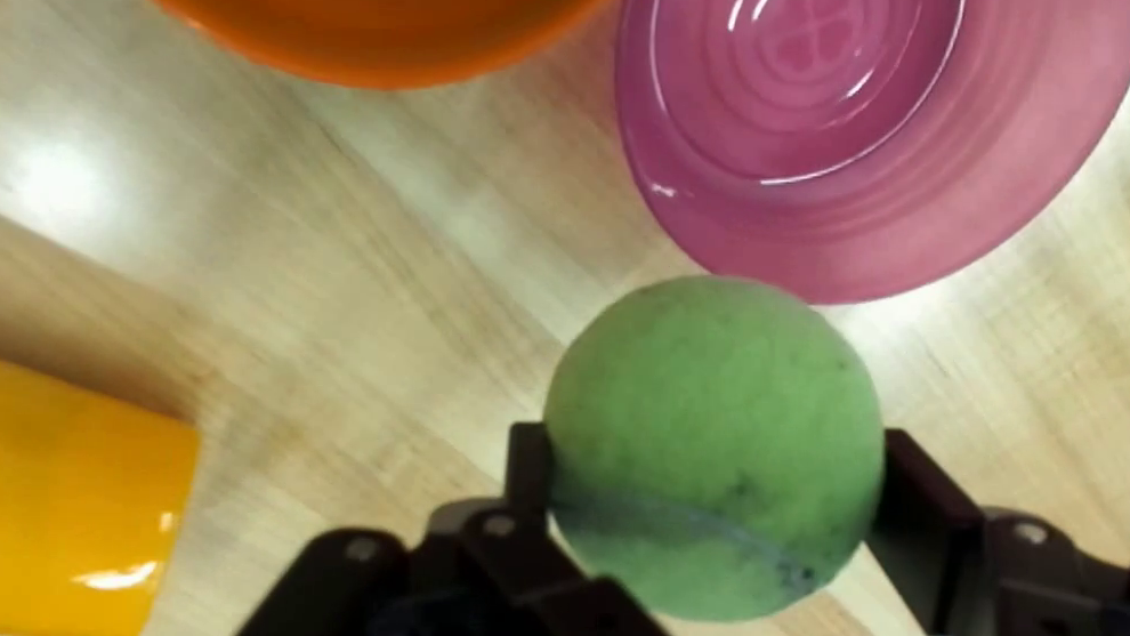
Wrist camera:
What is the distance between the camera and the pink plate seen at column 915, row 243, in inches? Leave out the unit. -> 8.4
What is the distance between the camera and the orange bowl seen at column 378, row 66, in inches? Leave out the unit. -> 6.2
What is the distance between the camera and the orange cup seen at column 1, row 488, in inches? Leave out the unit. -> 7.9
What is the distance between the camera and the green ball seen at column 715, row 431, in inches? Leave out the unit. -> 5.1
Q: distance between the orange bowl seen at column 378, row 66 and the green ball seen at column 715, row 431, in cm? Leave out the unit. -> 9.3
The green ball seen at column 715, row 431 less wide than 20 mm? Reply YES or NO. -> NO
